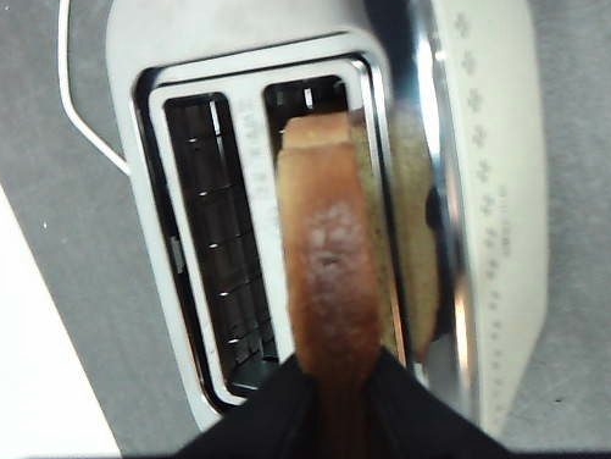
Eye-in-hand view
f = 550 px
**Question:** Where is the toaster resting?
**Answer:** The toaster is on a grey surface.

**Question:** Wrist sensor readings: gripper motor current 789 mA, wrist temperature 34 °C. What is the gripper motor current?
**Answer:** 789 mA

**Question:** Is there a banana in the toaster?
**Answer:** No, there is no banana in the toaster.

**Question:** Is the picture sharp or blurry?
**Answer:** The picture is rather blurry, especially near the bottom edge.

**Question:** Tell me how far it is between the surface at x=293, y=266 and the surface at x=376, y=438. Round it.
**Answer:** 3 cm

